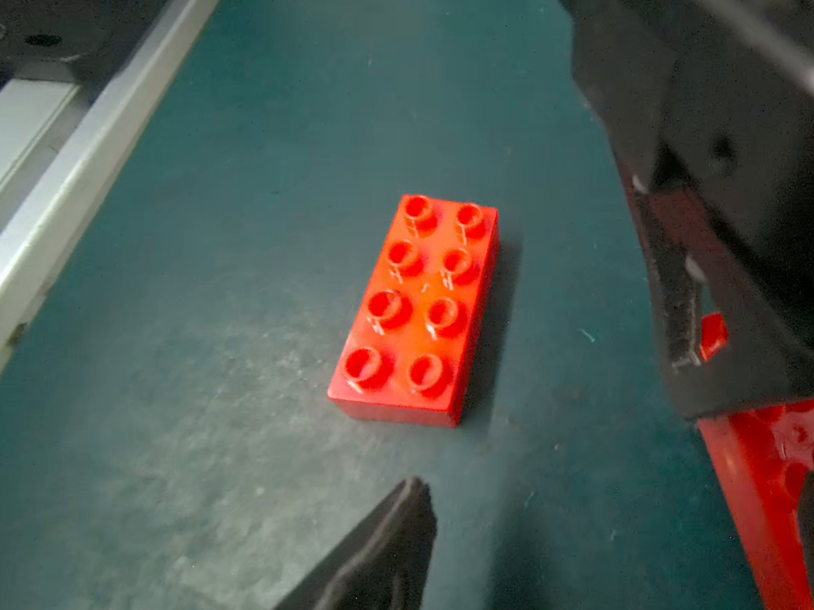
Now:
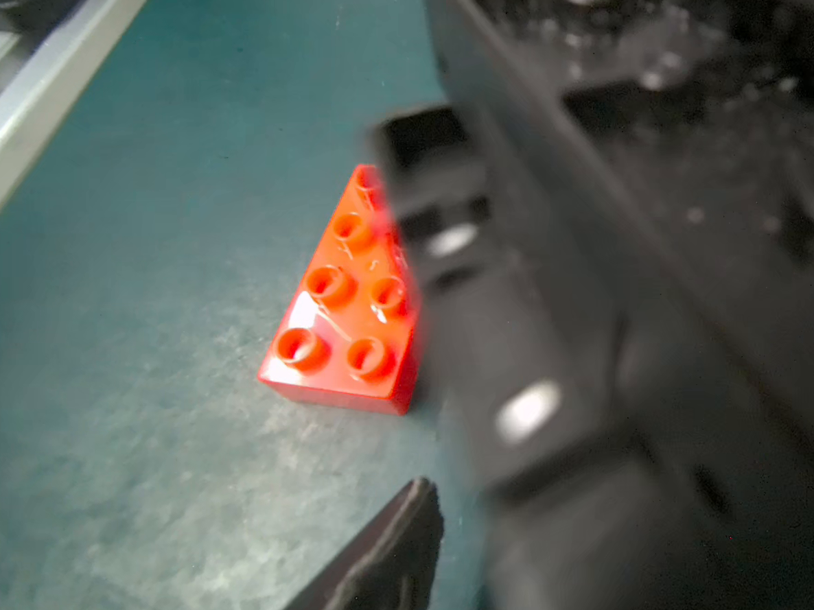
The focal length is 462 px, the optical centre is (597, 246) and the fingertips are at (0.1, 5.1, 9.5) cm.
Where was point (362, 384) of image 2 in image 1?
[421, 399]
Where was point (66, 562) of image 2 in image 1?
[158, 574]
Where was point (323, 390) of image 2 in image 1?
[385, 405]
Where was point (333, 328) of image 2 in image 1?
[393, 347]
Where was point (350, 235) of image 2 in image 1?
[402, 260]
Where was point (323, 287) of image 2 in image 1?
[382, 309]
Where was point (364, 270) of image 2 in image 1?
[417, 293]
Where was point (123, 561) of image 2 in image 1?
[209, 572]
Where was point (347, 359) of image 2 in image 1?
[409, 375]
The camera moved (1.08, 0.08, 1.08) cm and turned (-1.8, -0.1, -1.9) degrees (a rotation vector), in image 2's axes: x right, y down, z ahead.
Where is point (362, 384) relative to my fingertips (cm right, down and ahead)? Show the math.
Match in image 1: (421, 399)
Lens distortion: small
Corrected for the turn = (421, 399) rotated by (1.8, 0.1, 1.9) degrees = (419, 377)
Shift in x = 419 − 362 = 57 px
Pixels from centre = 419 − 597 = -178 px
Depth = (focal length × move right − pixels from centre × move ahead) / shift = (462 × 1.08 − (-178) × 1.08) / 57 = (498.96 − (-192.24)) / 57 = 691.2 / 57 = 12.1 cm
Right of the camera ≈ -6.2 cm
Down from the camera ≈ 3.4 cm
From the fingertips = (right, down, depth) − fingertips = (-6.2, 3.4, 12.1) − (0.1, 5.1, 9.5) = (-6.3, -1.7, 2.6) cm
Between the fingers? no
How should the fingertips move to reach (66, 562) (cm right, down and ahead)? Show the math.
Match in image 1: (158, 574)
Lens distortion: small
Corrected for the turn = (158, 574) rotated by (1.8, 0.1, 1.9) degrees = (159, 538)
Shift in x = 159 − 66 = 93 px
Pixels from centre = 159 − 597 = -438 px
Depth = (focal length × move right − pixels from centre × move ahead) / shift = (462 × 1.08 − (-438) × 1.08) / 93 = (498.96 − (-473.04)) / 93 = 972 / 93 = 10.5 cm
Right of the camera ≈ -12.1 cm
Down from the camera ≈ 6.7 cm
From the fingertips = (right, down, depth) − fingertips = (-12.1, 6.7, 10.5) − (0.1, 5.1, 9.5) = (-12.2, 1.6, 1.0) cm
Between the fingers? no
